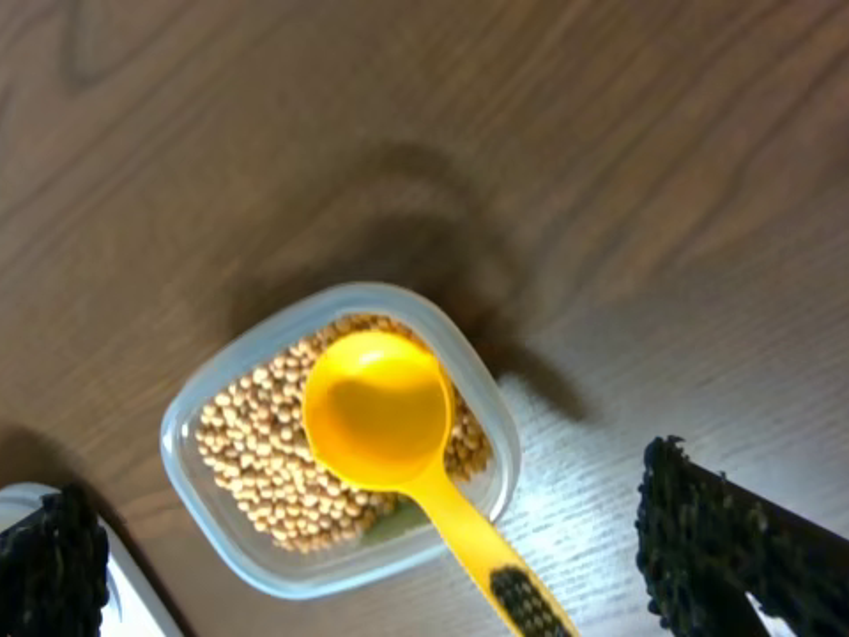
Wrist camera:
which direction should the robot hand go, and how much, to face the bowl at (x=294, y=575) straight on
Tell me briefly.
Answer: That's 0.03 m to the left and 0.16 m down.
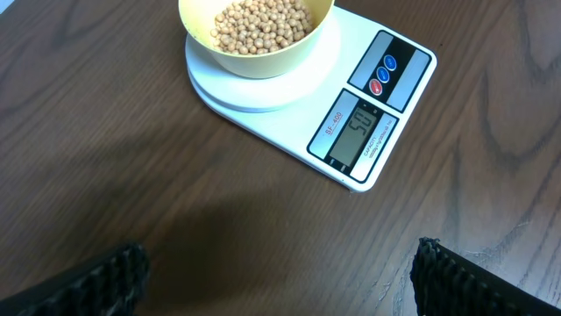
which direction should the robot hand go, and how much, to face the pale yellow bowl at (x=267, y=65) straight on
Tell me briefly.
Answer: That's 0.01 m to the left and 0.04 m up.
